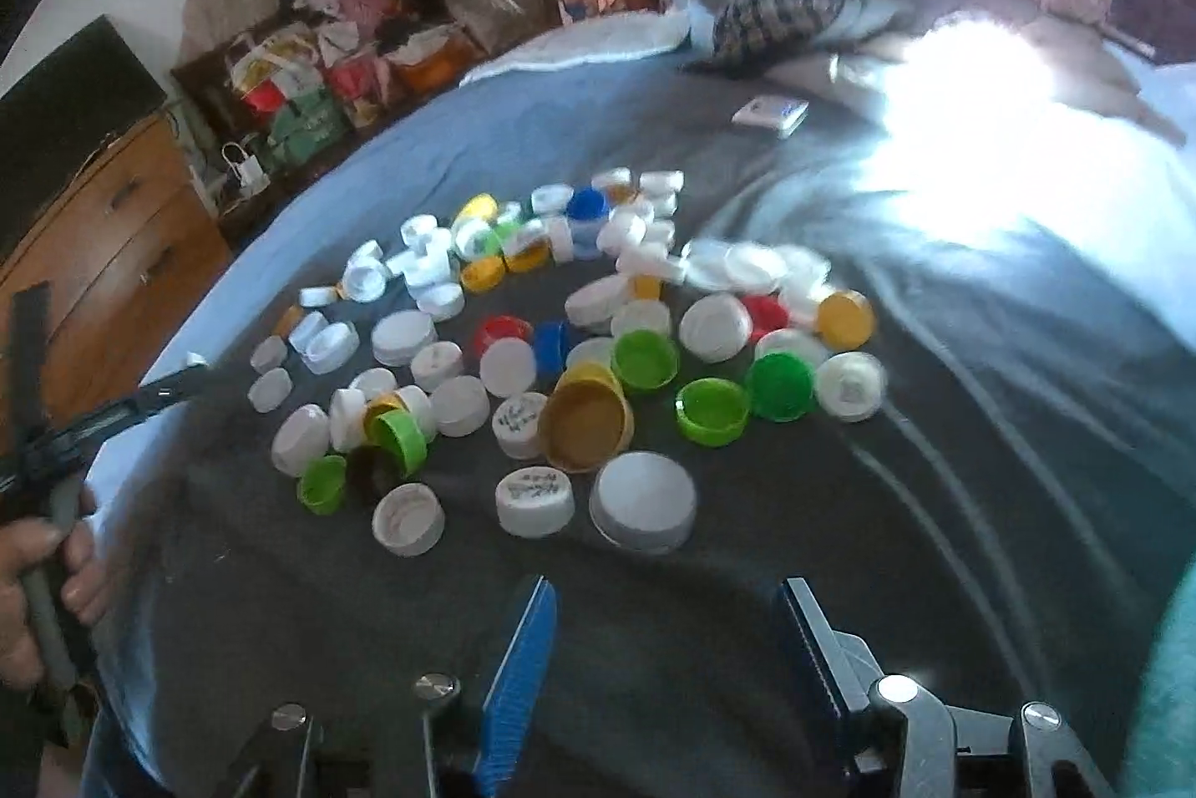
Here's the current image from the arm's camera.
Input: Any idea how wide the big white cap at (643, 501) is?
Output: 4.0 centimetres
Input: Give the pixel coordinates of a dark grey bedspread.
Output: (960, 463)
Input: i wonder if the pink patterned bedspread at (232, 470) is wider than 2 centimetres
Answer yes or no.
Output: not in frame
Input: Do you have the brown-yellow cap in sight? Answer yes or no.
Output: yes
